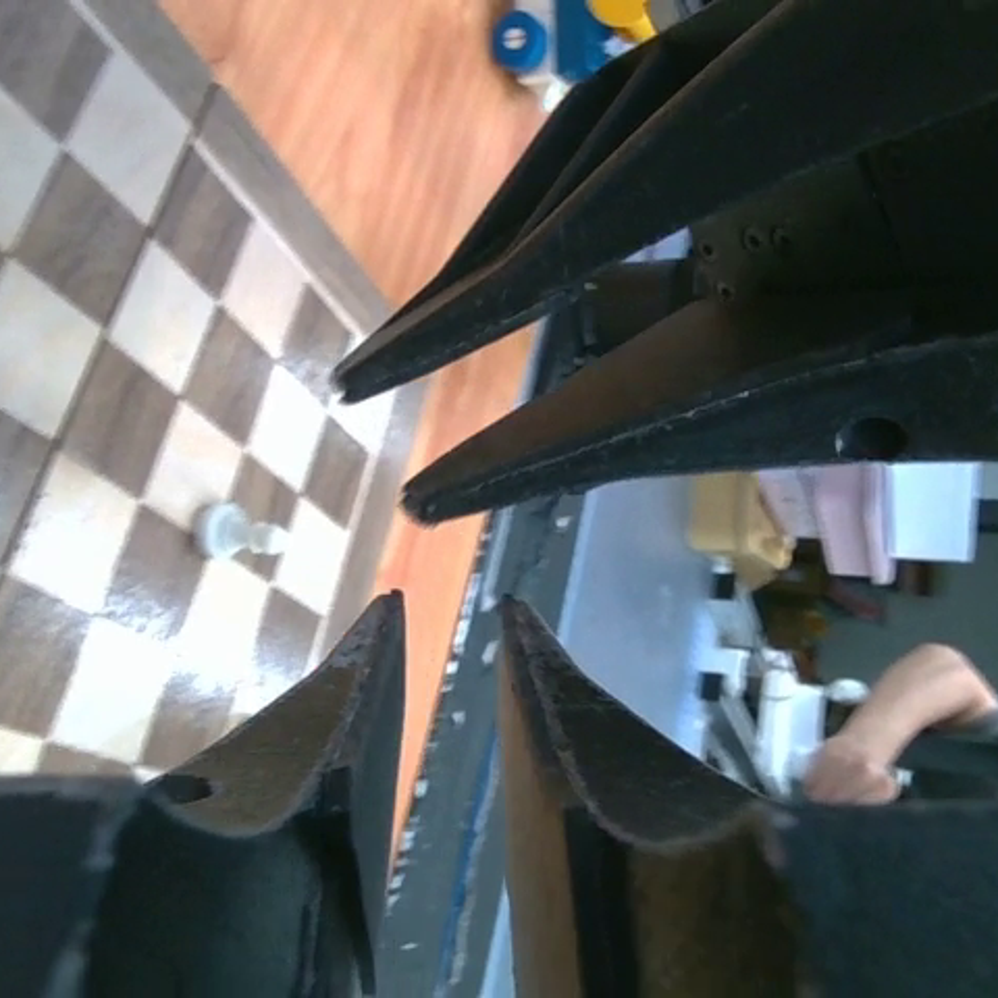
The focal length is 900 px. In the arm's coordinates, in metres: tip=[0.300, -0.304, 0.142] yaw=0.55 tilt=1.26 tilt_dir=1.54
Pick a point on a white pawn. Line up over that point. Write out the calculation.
White pawn: pixel (225, 531)
Going straight down, the gripper lands at: (37, 586)
Error right in the picture ≈ 0.061 m
Error up in the picture ≈ 0.013 m
Picture right, in the arm's axes = (cos(yaw), sin(yaw)) = (cos(0.55), sin(0.55)) = (0.853, 0.523)
Picture up, in the arm's axes = (-sin(yaw), cos(yaw)) = (-0.523, 0.853)
Move = error right × picture right + error up × picture up = 0.061 × (0.853, 0.523) + 0.013 × (-0.523, 0.853) = (0.045, 0.043) m
New position = tip + move = (0.300, -0.304) + (0.045, 0.043) = (0.345, -0.261) m
Length of the move = √(0.045² + 0.043²) = 0.062 m
Lined up already (within 0.02 m)? 0.062 ≥ 0.02, so no
